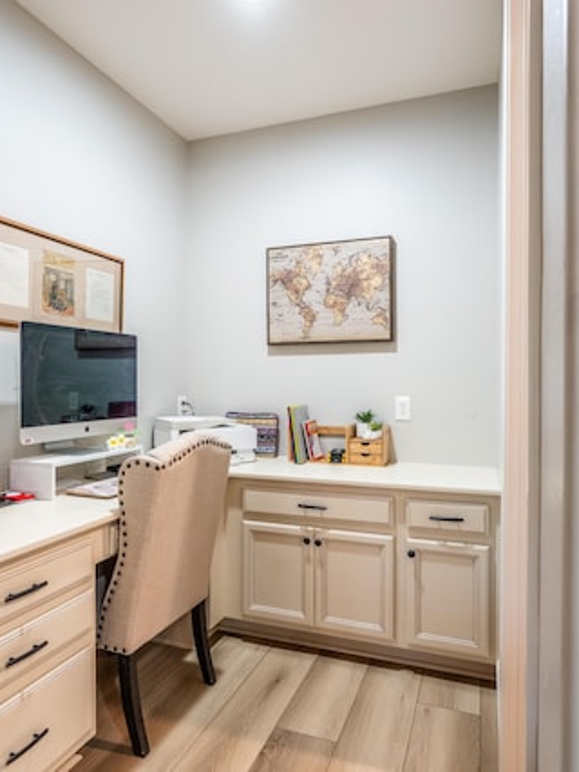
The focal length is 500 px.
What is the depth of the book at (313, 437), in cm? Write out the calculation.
Edges: (311, 418), (317, 461)
True span ≈ 22.7 cm
Apparent span = √((317 − 311)² + (461 − 418)²) = 43 px
Depth = focal length × true span ÷ apparent span = 500 × 22.7 ÷ 43 = 264.0 cm
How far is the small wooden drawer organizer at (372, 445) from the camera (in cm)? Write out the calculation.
Edges: (345, 447), (393, 447)
True span ≈ 23.9 cm
Apparent span = 393 − 345 = 48 px
Depth = focal length × true span ÷ apparent span = 500 × 23.9 ÷ 48 = 249.0 cm
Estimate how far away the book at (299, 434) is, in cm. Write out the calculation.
Edges: (297, 405), (300, 463)
True span ≈ 30.5 cm
Apparent span = √((300 − 297)² + (463 − 405)²) = 58 px
Depth = focal length × true span ÷ apparent span = 500 × 30.5 ÷ 58 = 262.9 cm
